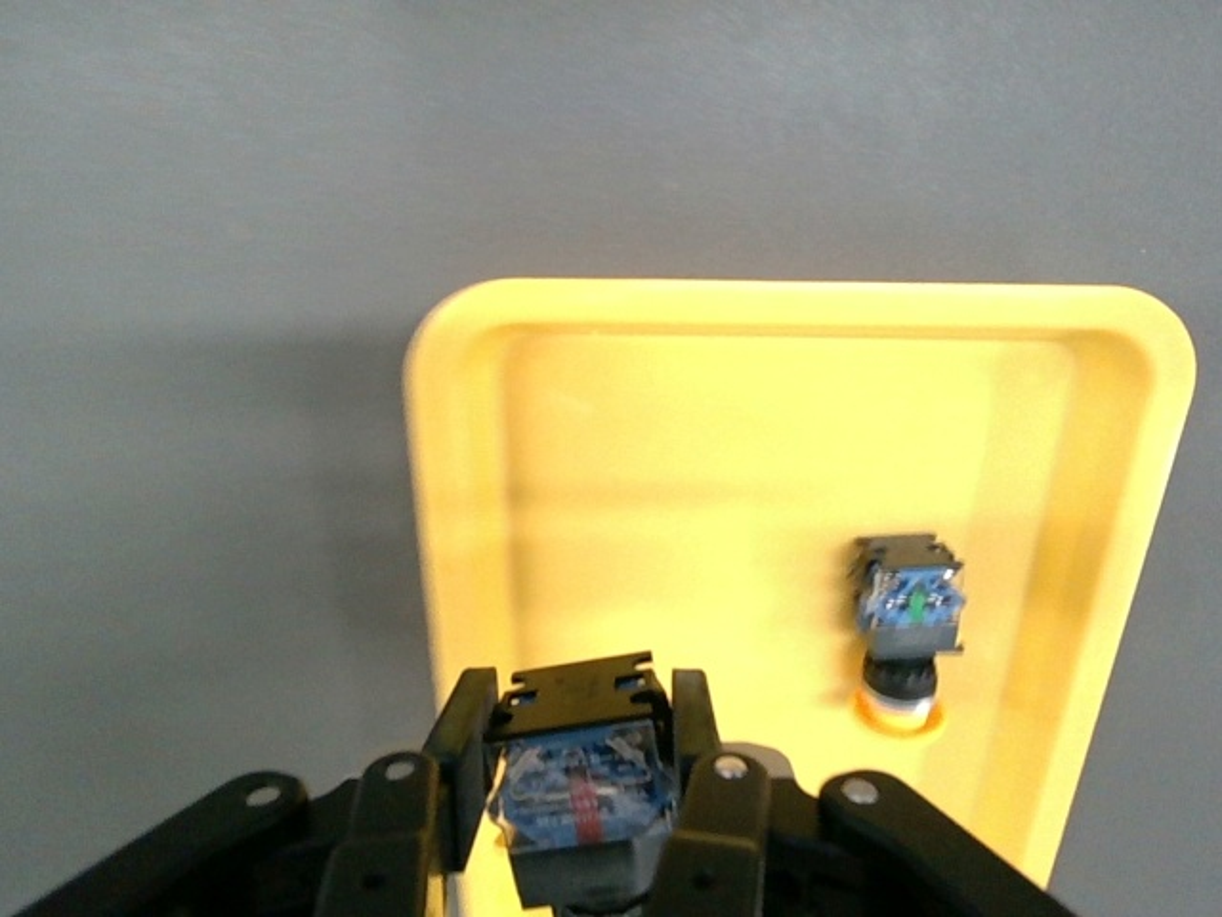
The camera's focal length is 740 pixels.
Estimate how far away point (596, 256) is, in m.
0.260
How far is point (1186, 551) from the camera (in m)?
0.299
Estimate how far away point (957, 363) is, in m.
0.272
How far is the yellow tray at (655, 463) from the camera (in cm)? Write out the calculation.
Actual size ~ 27.6 cm
Edges: (407, 386), (1130, 599)
Size in the image = sqrt((1130 - 407)**2 + (599 - 386)**2) = 754 px
Depth = focal length * actual size / size in the image = 740 * 27.6 / 754 = 27.1 cm
